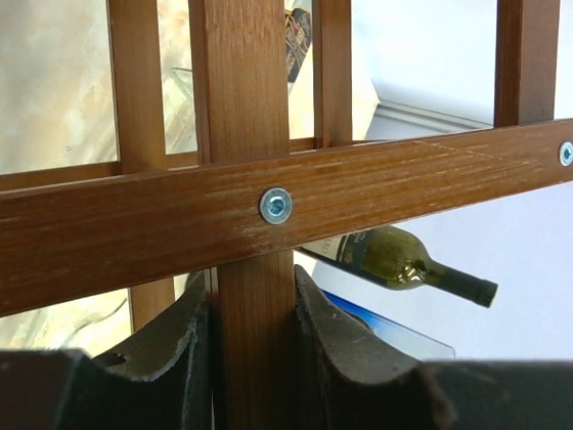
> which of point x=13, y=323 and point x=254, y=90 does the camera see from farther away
point x=13, y=323
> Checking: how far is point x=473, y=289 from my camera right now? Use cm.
50.7 centimetres
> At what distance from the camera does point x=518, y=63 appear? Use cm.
13.6 centimetres
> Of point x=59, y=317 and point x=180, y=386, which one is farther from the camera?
point x=59, y=317
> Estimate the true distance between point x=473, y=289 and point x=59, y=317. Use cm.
42.2 centimetres
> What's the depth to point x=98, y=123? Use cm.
31.0 centimetres
